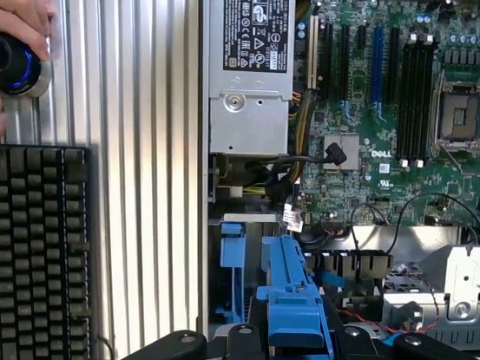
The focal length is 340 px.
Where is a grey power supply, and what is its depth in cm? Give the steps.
Position in the image: (252, 30)
Edges: (209, 77), (292, 77)
Size in pixels = 292 − 209 = 83 px
Physical size ≈ 6.5 cm
Depth = focal length × physical size ÷ size in pixels = 340 × 6.5 ÷ 83 = 26.6 cm
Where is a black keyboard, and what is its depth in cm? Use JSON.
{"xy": [37, 238], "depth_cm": 40.9}
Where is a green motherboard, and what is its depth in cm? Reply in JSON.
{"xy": [417, 73], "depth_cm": 42.6}
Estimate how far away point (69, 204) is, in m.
0.401
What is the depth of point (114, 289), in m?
0.458
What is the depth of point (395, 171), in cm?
44.5
